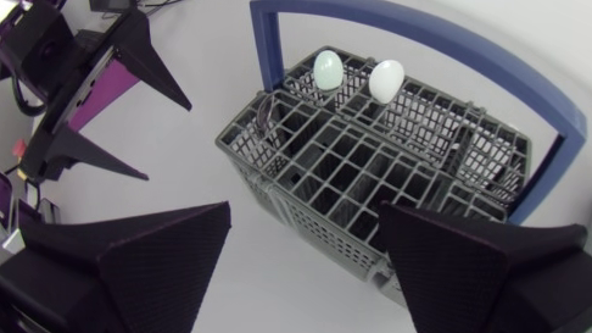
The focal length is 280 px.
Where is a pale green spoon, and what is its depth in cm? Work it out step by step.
Position in the image: (328, 66)
Edges: (328, 50), (328, 93)
Size in the image = 93 - 50 = 43 px
Actual size ~ 3.5 cm
Distance = focal length * actual size / size in the image = 280 * 3.5 / 43 = 22.8 cm
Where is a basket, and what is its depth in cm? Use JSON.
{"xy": [344, 164], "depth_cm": 17.9}
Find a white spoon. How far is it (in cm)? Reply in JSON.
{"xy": [386, 79], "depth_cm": 18.2}
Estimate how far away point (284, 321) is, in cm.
22.1
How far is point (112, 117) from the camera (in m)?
0.439
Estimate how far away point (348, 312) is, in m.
0.220
